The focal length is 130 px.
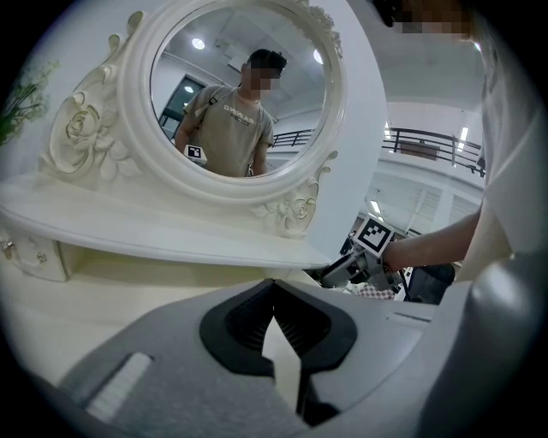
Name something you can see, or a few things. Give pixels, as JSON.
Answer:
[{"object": "ornate mirror", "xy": [248, 94]}]

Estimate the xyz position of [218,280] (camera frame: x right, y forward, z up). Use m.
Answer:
(-0.111, 0.234, -0.128)

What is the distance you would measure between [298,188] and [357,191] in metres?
0.518

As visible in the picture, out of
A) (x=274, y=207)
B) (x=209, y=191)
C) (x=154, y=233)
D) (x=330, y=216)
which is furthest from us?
(x=330, y=216)

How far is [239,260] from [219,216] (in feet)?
0.396

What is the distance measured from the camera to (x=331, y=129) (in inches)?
13.41

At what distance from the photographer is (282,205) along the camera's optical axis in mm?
346

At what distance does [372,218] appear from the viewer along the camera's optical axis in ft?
0.758

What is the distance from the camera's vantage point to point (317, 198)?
1.415 ft

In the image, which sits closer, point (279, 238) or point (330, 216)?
point (279, 238)

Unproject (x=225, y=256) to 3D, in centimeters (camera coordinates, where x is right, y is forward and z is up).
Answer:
(-6.8, 17.0, -5.5)

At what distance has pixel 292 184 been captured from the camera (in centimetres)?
32.2

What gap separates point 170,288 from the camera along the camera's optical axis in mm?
158

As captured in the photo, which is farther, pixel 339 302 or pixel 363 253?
pixel 363 253

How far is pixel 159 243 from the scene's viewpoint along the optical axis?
12.2 centimetres

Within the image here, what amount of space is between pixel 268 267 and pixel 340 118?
0.486m

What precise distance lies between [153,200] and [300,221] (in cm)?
37.8

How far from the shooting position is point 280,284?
3.84 inches
